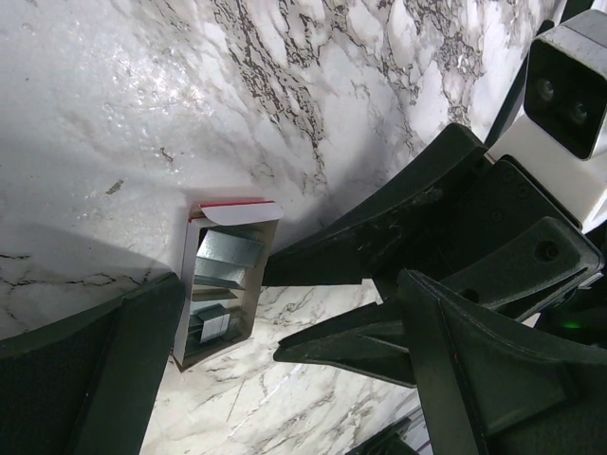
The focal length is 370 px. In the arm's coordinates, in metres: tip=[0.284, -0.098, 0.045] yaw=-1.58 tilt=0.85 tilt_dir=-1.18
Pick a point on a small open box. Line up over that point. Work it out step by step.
Small open box: at (237, 212)
Spot straight below the gripper: (236, 244)
Offset right in the picture ≈ -0.004 m
Offset up in the picture ≈ 0.024 m
Picture right, in the arm's axes = (cos(yaw), sin(yaw)) = (cos(-1.58), sin(-1.58)) = (-0.009, -1.000)
Picture up, in the arm's axes = (-sin(yaw), cos(yaw)) = (1.000, -0.009)
Move = offset right * picture right + offset up * picture up = -0.004 * (-0.009, -1.000) + 0.024 * (1.000, -0.009) = (0.024, 0.004) m
Target = tip + move = (0.284, -0.098) + (0.024, 0.004) = (0.308, -0.094) m
Distance to move = sqrt(0.024^2 + 0.004^2) = 0.024 m
Lined up to begin with (within 0.02 m)? 0.024 >= 0.02, so no
